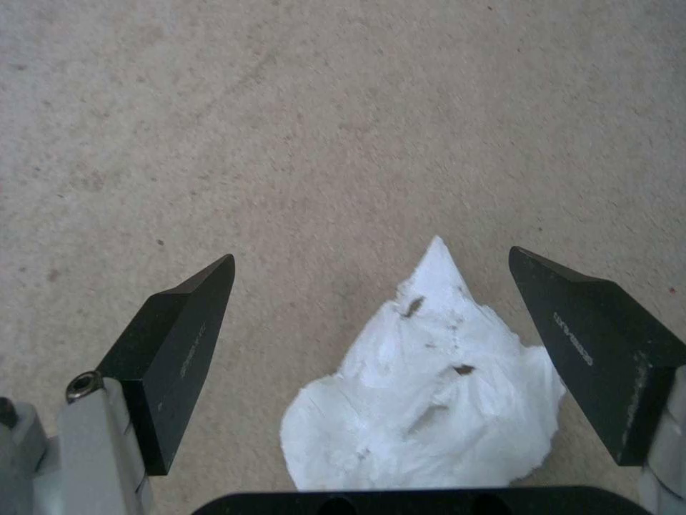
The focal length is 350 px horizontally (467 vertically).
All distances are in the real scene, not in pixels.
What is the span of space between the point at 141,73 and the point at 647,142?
15.62 inches

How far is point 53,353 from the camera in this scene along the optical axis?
205 millimetres

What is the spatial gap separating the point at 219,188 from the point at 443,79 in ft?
0.605

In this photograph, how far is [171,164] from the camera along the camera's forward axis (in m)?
0.254

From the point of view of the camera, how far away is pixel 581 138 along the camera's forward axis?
25.2 cm

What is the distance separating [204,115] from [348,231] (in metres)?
0.140

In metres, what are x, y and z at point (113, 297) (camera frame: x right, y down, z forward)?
(-0.145, 0.019, 0.217)

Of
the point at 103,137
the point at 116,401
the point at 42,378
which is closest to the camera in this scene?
the point at 116,401

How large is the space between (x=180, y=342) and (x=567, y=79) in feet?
1.022

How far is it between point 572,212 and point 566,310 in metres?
0.160

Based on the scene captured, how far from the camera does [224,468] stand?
6.98 inches

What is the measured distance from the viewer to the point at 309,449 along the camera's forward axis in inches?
6.78

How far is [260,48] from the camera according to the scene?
0.987 ft

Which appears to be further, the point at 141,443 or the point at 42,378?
the point at 42,378

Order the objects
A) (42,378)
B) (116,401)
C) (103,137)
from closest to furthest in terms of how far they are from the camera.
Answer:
1. (116,401)
2. (42,378)
3. (103,137)

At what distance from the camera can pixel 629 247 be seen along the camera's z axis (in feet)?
0.714

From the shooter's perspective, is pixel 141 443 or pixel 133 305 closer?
pixel 141 443

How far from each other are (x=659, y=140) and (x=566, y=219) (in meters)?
0.096

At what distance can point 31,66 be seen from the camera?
0.304 m

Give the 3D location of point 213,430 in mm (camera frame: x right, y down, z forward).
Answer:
(-70, 69, 184)

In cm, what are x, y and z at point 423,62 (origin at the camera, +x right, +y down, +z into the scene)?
(6.5, -12.1, 28.7)

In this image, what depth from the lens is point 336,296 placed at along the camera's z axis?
0.212m

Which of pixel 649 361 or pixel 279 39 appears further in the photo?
pixel 279 39
